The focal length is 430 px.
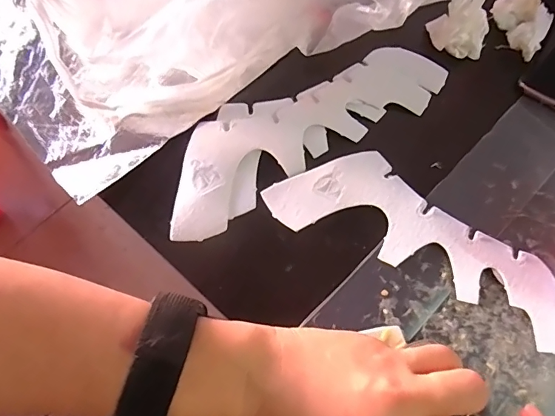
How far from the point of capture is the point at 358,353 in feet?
0.70

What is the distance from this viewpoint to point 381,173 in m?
0.31

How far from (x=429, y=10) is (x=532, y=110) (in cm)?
12.0

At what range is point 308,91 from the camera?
0.34 m

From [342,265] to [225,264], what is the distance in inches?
3.10

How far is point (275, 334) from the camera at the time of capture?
0.726 ft

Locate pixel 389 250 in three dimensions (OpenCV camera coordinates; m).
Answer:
(0.076, 0.029, 0.289)

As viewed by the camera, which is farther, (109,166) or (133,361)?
(109,166)

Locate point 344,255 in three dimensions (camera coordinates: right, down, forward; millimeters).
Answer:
(46, 32, 291)

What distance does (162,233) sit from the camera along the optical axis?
296mm

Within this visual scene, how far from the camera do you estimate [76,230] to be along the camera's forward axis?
110.7cm

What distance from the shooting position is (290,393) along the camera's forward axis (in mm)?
202

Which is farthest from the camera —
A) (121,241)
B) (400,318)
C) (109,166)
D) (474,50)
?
(121,241)

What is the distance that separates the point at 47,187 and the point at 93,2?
0.89 metres

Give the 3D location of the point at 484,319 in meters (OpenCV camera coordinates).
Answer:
(0.136, 0.073, 0.276)

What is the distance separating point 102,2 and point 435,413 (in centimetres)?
34.4

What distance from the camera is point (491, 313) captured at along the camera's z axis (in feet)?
0.91

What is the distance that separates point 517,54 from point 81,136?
1.172 ft

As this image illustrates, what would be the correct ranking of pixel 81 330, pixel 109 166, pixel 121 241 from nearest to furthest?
pixel 81 330 → pixel 109 166 → pixel 121 241

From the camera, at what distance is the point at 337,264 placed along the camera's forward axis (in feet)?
0.95

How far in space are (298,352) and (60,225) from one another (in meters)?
1.05

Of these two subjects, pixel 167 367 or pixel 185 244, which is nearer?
pixel 167 367

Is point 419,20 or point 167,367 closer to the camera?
point 167,367
